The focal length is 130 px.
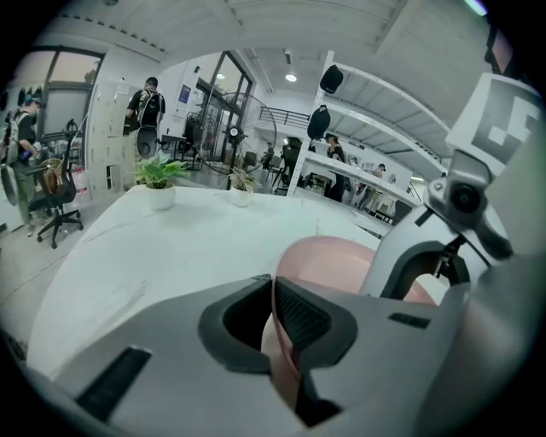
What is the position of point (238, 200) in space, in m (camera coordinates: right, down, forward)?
(-0.081, -0.035, 0.300)

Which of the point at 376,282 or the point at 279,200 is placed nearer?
the point at 376,282

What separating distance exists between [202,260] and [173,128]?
398.2 centimetres

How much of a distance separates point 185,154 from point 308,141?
361.0 centimetres

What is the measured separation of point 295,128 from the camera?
3.704 m

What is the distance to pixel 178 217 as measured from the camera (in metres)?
0.199

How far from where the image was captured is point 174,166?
19.1cm

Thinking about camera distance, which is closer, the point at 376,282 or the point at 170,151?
the point at 376,282

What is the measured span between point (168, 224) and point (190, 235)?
50mm

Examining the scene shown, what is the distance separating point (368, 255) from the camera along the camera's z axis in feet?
0.613

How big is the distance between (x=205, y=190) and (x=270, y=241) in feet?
0.865

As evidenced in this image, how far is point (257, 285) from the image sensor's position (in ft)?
0.303

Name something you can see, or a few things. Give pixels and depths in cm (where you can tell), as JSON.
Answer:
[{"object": "pink plate", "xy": [334, 259]}, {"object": "green potted plant", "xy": [159, 176], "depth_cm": 17.9}, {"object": "white bench", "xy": [171, 247], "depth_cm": 13.6}]

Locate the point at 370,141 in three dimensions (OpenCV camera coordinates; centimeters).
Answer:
(106.4, -79.5, 107.0)

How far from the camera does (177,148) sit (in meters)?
2.719

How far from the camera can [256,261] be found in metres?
0.165

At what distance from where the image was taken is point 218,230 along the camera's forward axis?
205 millimetres

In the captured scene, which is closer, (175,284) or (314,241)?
(175,284)
